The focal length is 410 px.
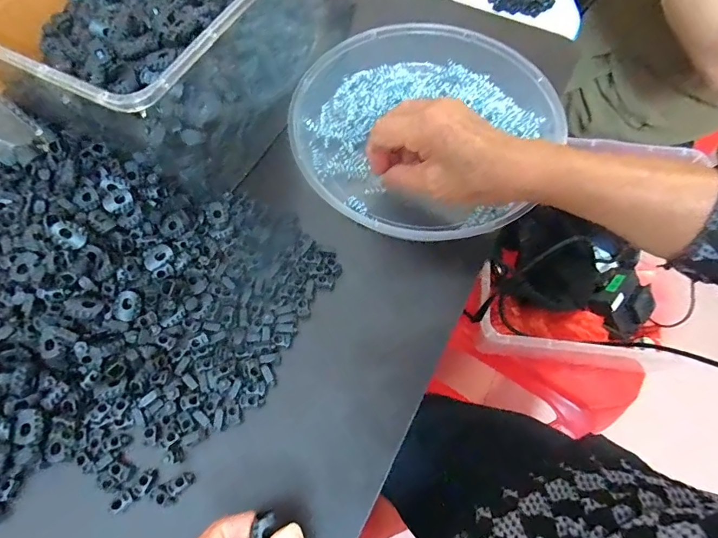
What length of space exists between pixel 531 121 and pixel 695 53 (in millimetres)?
331

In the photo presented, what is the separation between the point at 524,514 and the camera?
31.1cm

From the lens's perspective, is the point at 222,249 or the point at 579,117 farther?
the point at 579,117

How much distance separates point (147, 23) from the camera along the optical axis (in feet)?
1.032

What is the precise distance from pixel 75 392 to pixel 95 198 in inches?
5.62

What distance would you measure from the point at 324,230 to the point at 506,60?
0.789 ft

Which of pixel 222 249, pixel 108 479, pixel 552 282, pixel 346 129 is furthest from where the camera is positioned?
pixel 552 282

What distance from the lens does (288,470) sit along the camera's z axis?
0.903 feet

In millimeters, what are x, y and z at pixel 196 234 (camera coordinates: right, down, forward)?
(-133, -29, 332)

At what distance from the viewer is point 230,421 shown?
0.283 metres

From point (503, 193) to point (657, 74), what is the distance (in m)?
0.595

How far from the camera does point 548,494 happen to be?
0.324m

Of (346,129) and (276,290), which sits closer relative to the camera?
(276,290)

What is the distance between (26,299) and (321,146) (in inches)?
10.03

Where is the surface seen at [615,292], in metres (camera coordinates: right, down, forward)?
(0.335, 0.030, 0.531)

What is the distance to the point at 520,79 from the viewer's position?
384 millimetres

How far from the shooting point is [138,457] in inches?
10.89

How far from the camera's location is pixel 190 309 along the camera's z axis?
12.28 inches

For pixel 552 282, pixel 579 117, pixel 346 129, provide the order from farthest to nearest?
pixel 579 117 > pixel 552 282 > pixel 346 129

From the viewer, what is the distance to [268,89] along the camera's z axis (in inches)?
13.66

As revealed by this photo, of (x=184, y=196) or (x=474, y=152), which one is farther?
(x=184, y=196)

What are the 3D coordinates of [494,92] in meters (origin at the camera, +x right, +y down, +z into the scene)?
(0.135, -0.175, 0.403)

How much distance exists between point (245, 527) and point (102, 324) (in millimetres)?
166
